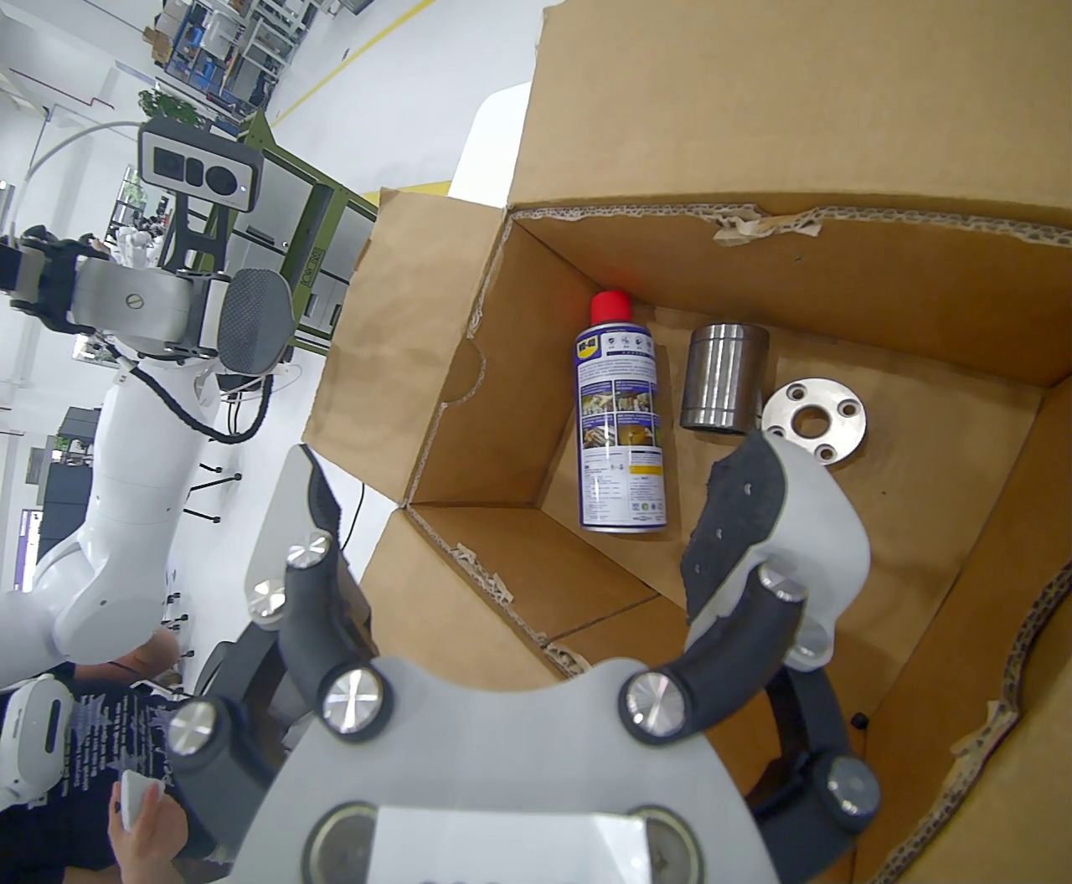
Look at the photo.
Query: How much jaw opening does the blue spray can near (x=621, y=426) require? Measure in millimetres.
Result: Somewhere near 59 mm.
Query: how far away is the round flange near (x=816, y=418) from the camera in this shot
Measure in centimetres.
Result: Maybe 25.7 cm.
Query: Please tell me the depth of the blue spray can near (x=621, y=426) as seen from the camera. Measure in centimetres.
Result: It's about 28.9 cm away.
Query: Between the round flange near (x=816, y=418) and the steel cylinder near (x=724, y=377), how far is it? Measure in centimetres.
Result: approx 6.8 cm
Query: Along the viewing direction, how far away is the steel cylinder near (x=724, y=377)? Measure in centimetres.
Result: It's roughly 26.3 cm from the lens.
